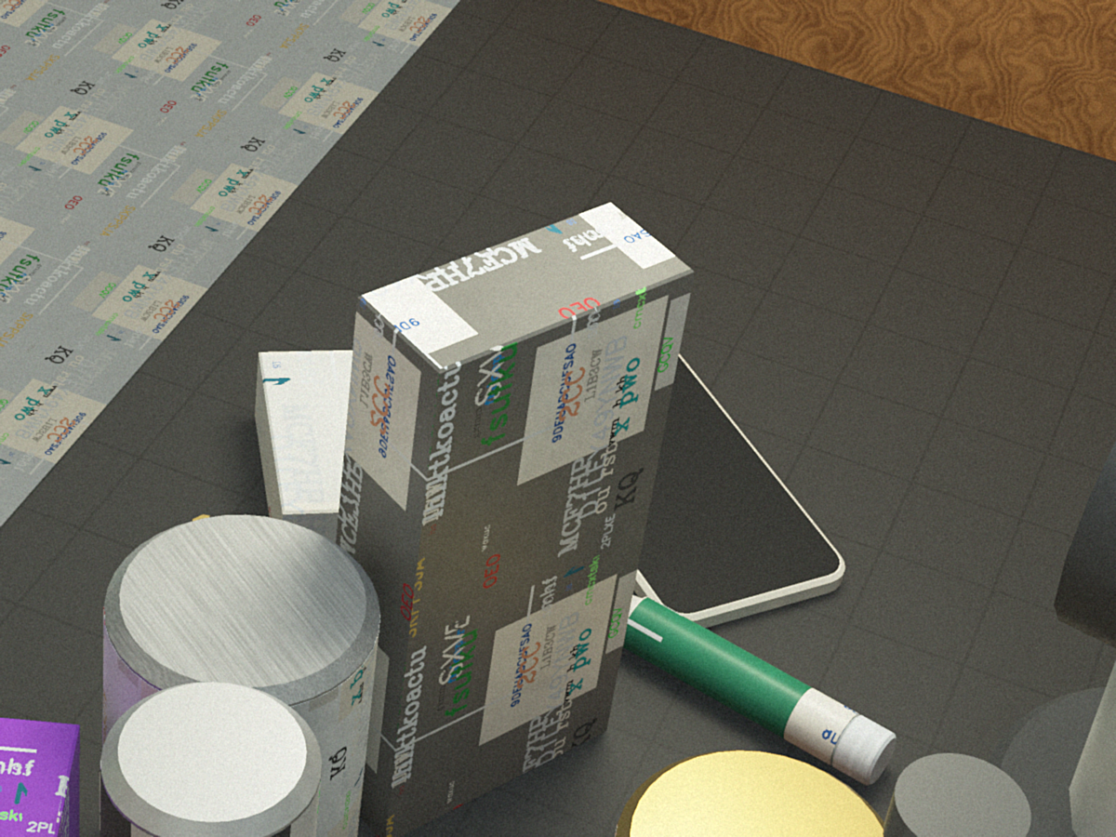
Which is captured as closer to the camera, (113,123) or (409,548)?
(409,548)

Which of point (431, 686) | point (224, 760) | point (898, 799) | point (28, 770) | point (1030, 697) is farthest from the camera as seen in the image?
point (1030, 697)

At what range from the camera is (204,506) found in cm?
89.4

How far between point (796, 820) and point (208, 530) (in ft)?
0.633

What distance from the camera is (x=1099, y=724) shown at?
76.6 centimetres

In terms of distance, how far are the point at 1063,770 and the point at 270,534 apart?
25.5 centimetres

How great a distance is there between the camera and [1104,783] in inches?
29.92

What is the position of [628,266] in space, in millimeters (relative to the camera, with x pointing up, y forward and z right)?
(41, 715, 19)

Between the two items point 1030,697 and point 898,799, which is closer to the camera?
point 898,799

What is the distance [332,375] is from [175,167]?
1.274m

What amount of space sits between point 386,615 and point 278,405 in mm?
171

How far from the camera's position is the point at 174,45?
228.3cm

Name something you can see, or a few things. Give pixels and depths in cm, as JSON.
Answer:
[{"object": "marker", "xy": [758, 691], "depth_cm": 83.6}]

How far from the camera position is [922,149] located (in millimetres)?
1115

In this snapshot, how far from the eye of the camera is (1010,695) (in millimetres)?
871

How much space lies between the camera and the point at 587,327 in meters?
0.701

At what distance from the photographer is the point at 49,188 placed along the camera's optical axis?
2104 millimetres

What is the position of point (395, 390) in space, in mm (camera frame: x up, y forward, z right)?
(7, 692, -43)
